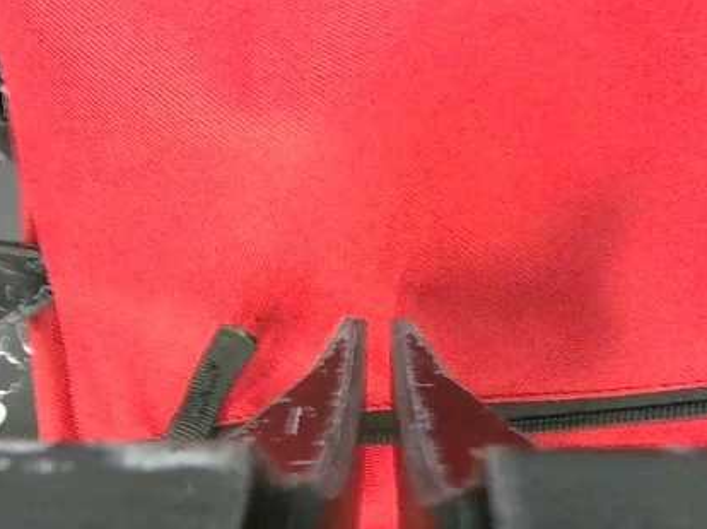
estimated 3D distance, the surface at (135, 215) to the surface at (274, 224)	4.0 centimeters.
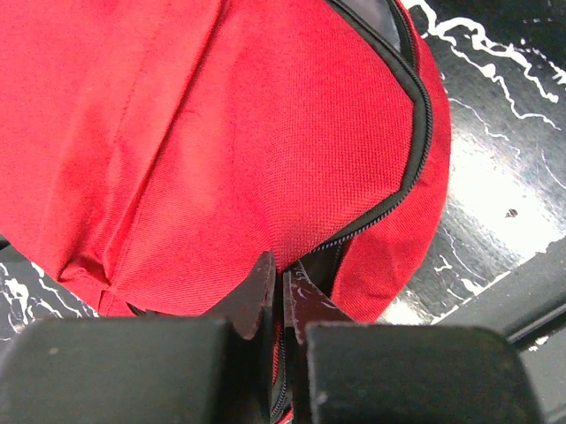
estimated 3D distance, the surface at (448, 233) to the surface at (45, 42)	29.2 centimeters.
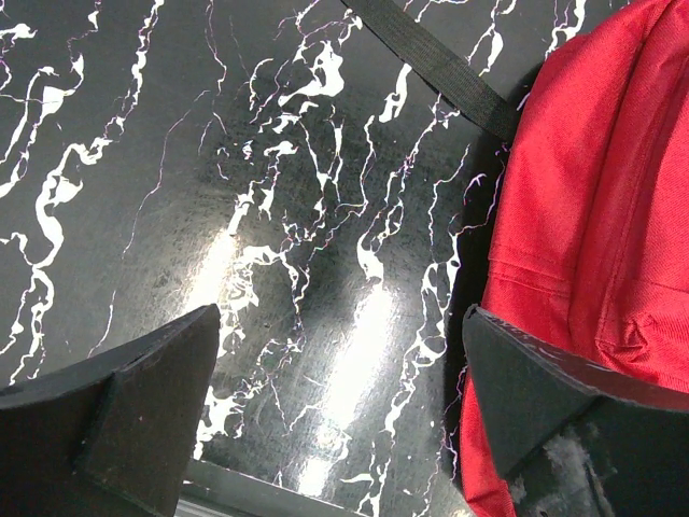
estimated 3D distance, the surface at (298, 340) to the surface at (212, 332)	16.5 centimeters.
